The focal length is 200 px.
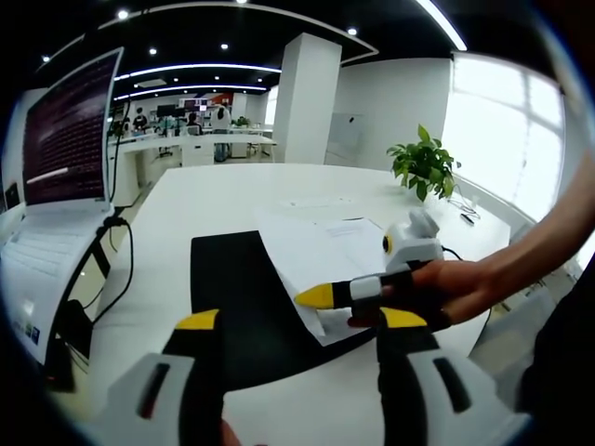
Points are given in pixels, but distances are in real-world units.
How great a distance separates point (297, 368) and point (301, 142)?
2988 mm

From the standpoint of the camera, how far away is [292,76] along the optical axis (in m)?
2.314

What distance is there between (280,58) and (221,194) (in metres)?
5.397

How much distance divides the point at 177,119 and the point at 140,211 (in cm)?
505.2

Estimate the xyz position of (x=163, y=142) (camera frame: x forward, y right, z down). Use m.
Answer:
(1.908, -1.756, -1.034)

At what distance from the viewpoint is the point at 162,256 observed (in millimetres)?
313

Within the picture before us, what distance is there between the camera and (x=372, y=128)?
111.59 inches

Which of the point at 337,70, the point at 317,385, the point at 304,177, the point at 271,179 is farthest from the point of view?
the point at 337,70

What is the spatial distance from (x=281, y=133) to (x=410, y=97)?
82.17 inches

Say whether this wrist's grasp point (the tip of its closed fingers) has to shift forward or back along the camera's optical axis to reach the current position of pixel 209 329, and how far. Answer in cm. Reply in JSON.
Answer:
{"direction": "back", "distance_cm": 4.4}

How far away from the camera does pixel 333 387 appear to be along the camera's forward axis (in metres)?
0.166

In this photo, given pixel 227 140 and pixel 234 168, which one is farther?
pixel 227 140

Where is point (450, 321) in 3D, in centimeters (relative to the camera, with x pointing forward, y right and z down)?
(14.1, 15.8, 10.3)

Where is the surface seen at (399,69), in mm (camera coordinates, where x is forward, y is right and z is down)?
(2081, 1576, -2446)

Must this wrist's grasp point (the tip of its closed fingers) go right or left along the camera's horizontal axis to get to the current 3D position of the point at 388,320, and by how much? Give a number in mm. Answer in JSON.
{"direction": "right", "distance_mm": 46}

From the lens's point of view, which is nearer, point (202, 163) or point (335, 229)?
point (335, 229)

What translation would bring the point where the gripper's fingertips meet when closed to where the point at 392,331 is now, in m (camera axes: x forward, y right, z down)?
(-0.035, 0.044, -0.003)

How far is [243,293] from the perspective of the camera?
0.928 feet

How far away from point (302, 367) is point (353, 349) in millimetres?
74

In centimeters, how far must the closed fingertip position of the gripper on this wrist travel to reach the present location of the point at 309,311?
11.6

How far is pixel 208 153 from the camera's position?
2.001m

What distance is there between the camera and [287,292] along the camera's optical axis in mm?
296

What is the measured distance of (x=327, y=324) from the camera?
247 millimetres

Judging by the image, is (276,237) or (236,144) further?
(236,144)

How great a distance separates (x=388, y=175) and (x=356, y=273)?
4.222ft

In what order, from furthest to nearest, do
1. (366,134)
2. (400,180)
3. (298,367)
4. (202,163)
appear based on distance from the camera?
(366,134)
(202,163)
(400,180)
(298,367)

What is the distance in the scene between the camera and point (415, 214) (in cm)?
21.0
